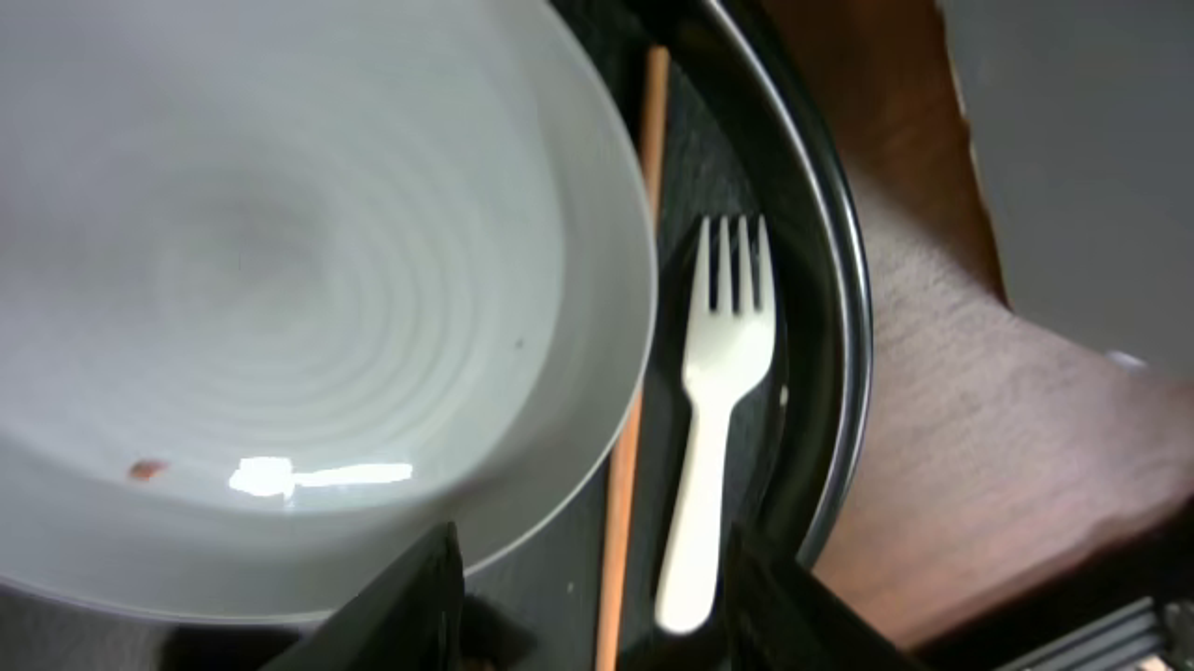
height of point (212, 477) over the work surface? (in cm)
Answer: 0.0 centimetres.
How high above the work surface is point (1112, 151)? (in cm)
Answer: 4.7 centimetres.
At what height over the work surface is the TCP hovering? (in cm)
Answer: 8.1 centimetres.
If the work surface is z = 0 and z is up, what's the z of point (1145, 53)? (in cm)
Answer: 5.4 centimetres.
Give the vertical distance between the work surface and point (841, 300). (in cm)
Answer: 1.8 centimetres.
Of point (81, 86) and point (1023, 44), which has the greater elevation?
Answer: Point (1023, 44).
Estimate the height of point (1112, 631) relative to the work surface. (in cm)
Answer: 2.2 centimetres.
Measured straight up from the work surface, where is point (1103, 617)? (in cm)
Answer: 2.0 centimetres.
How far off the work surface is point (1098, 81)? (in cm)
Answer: 4.6 centimetres.
